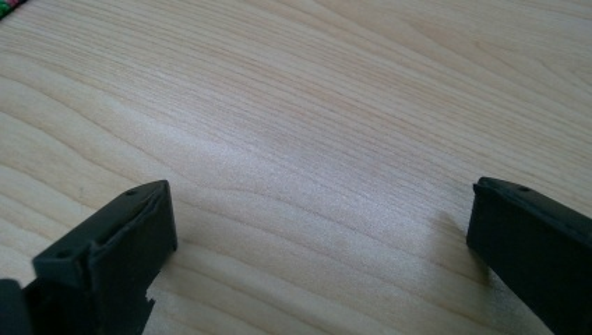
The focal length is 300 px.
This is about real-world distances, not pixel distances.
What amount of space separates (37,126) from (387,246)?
13.7cm

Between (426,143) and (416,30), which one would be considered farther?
(416,30)

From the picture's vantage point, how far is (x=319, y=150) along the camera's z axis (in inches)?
4.39

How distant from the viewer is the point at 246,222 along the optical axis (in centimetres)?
9.9

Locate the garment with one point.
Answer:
(9,6)

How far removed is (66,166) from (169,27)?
77mm

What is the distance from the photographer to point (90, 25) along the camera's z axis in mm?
143

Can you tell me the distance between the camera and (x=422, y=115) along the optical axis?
0.390 ft

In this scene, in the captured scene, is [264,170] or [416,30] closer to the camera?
[264,170]

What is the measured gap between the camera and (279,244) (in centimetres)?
9.6

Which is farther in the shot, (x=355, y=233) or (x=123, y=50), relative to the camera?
(x=123, y=50)

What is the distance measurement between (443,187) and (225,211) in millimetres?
75

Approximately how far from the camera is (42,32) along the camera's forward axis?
0.140 meters

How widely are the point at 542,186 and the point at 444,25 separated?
8.3 cm

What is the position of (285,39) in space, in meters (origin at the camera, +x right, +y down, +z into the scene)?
(-0.005, -0.058, 0.138)

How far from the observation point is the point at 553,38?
13.7 cm

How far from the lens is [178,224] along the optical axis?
0.325ft

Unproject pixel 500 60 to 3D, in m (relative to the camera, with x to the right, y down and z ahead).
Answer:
(0.090, -0.047, 0.132)
